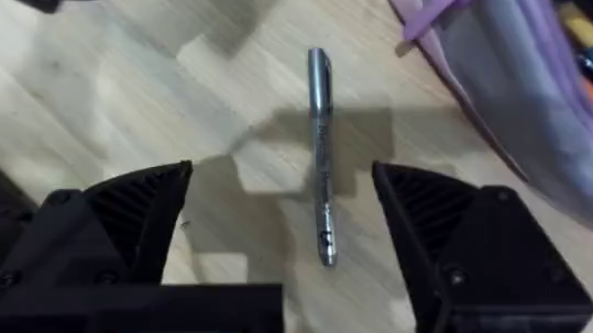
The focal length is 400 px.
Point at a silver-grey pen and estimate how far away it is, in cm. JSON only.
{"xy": [320, 67], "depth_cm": 26.1}
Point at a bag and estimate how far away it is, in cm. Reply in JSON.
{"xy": [494, 42], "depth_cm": 18.3}
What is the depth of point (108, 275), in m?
0.111
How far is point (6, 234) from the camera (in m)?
0.266
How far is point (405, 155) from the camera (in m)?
0.264
